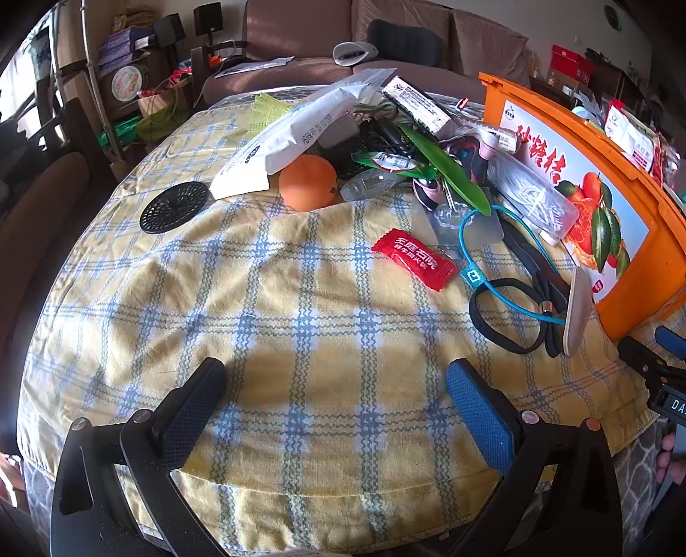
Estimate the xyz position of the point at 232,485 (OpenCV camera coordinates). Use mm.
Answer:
(-41, 78, 75)

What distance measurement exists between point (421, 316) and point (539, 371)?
0.074 m

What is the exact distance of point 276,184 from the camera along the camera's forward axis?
18.2 centimetres

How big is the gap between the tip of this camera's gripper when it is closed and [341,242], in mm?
64

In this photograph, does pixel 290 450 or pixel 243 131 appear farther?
pixel 243 131

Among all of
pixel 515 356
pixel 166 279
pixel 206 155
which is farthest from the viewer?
pixel 206 155

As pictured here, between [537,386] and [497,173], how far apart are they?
0.167 m

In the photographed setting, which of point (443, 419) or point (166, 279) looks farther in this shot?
point (166, 279)

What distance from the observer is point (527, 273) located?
0.143 metres

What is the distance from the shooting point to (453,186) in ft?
0.467

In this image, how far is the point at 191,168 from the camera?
21.9 centimetres

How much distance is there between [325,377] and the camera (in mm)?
106

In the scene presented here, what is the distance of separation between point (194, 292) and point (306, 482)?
0.111 meters

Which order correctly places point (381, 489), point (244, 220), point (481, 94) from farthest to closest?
1. point (481, 94)
2. point (244, 220)
3. point (381, 489)

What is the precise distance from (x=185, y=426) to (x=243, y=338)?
5.5 centimetres

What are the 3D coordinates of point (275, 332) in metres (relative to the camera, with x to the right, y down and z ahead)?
(-0.029, 0.022, 0.120)

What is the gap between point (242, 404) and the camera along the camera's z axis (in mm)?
97

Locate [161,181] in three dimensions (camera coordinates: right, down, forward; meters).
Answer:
(-0.177, -0.105, 0.209)

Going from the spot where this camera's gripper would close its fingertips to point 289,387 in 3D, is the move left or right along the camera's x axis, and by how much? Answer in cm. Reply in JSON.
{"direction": "left", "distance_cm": 2.0}

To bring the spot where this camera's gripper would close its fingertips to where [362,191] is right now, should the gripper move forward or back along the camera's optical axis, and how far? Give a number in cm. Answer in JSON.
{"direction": "forward", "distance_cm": 3.6}

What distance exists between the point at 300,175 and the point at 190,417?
139mm

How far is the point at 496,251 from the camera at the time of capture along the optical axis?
15.4cm

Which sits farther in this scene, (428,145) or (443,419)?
(428,145)

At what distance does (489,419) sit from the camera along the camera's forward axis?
0.067 m

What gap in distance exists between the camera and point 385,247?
0.147 m

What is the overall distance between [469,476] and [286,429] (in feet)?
0.258

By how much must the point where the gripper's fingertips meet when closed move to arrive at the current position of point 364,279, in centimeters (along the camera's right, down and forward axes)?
(1.5, -3.8, 0.7)
